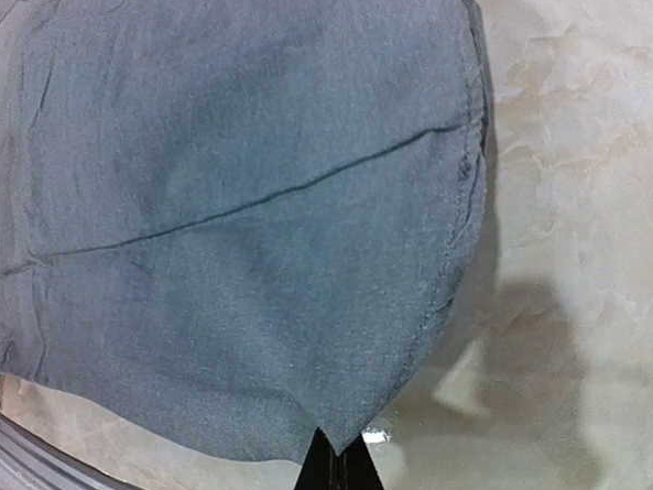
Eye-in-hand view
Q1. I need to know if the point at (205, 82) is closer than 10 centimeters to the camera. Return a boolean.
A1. false

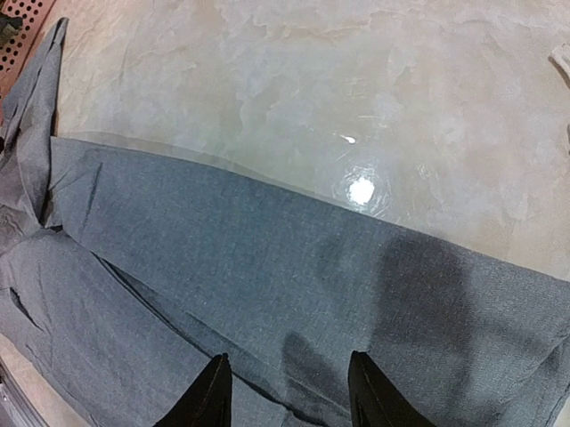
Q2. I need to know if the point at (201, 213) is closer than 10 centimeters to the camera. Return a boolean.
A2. false

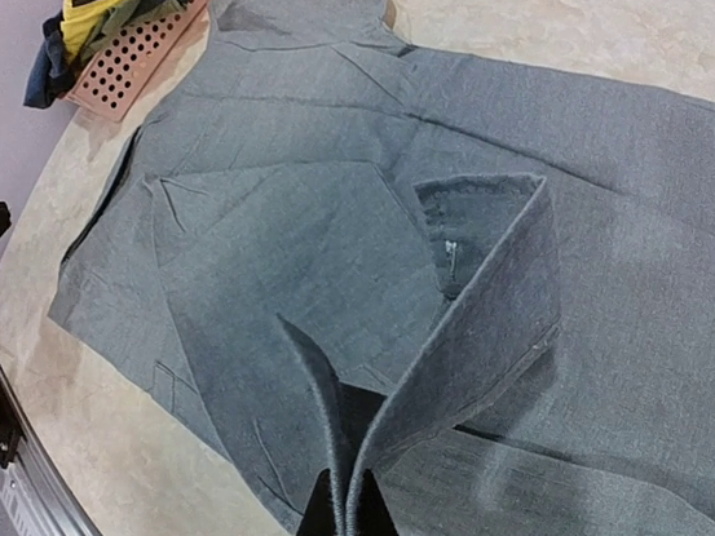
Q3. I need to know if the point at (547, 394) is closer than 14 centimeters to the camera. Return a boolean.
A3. false

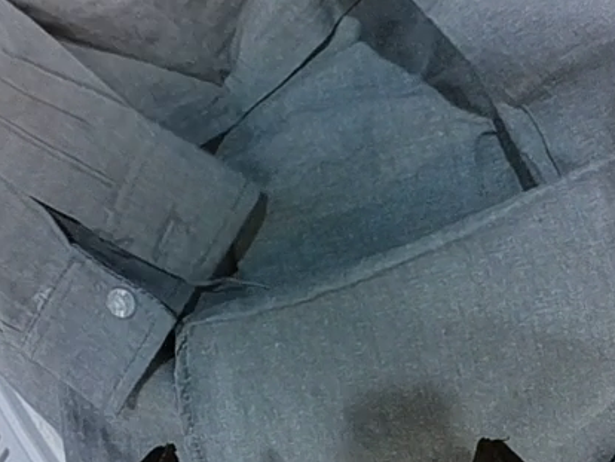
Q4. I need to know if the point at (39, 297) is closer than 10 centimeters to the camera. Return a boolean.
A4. false

